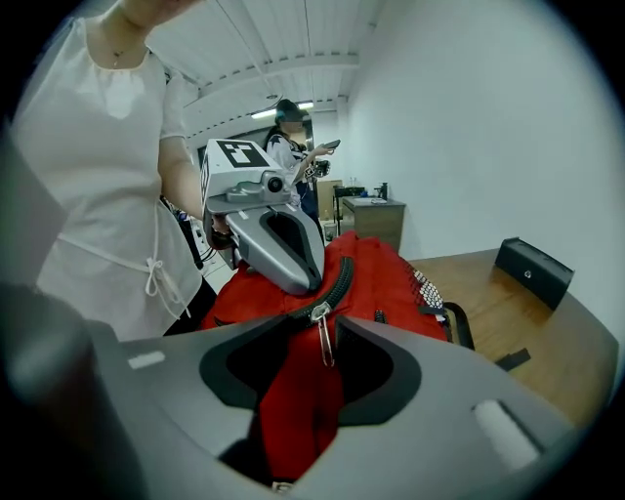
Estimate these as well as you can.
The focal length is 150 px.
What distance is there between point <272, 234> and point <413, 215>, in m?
Around 1.274 meters, point to point.
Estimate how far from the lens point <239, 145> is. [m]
I'd say 0.147 meters.
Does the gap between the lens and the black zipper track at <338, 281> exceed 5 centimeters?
Yes.
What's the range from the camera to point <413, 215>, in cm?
I'd estimate 104.8 centimeters.
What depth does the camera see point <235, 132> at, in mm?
Close to 3108 millimeters.
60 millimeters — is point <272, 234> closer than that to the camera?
No.
